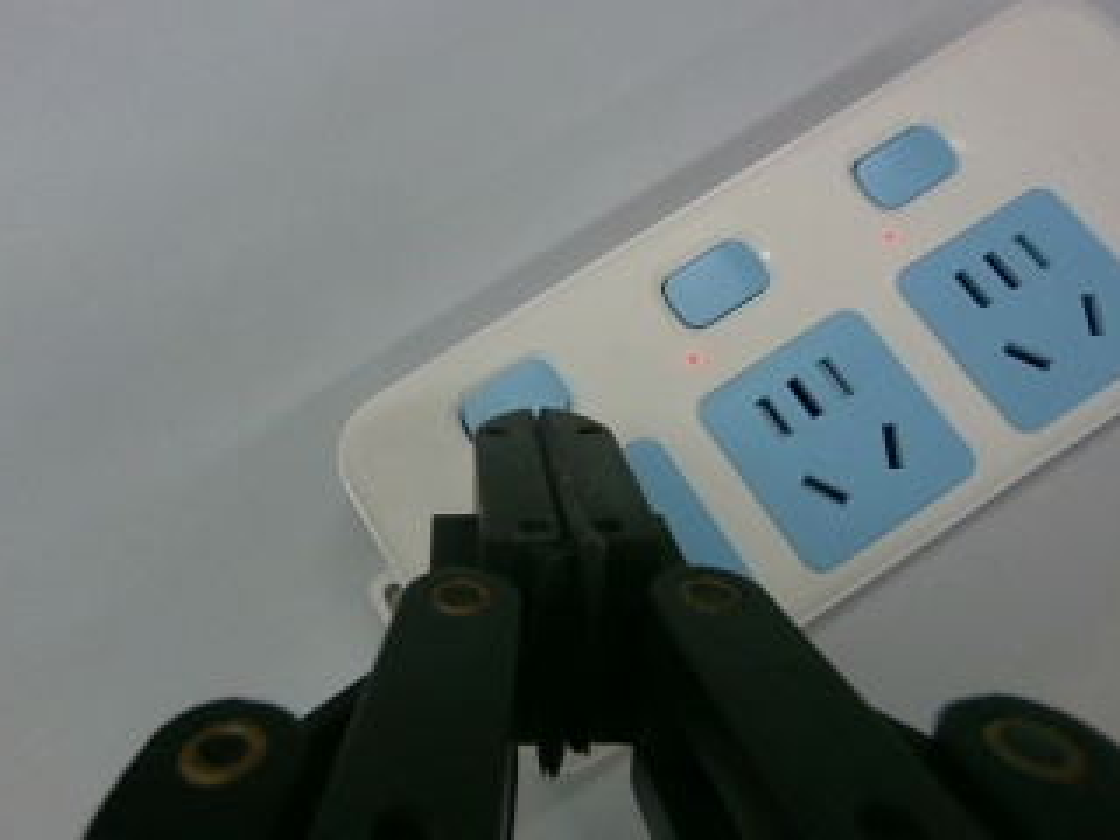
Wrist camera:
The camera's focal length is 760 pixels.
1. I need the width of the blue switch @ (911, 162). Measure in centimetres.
1.0 cm
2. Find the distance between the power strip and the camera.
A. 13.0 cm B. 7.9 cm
A.
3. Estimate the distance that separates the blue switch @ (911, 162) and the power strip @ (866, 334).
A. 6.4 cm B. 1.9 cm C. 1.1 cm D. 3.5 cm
D.
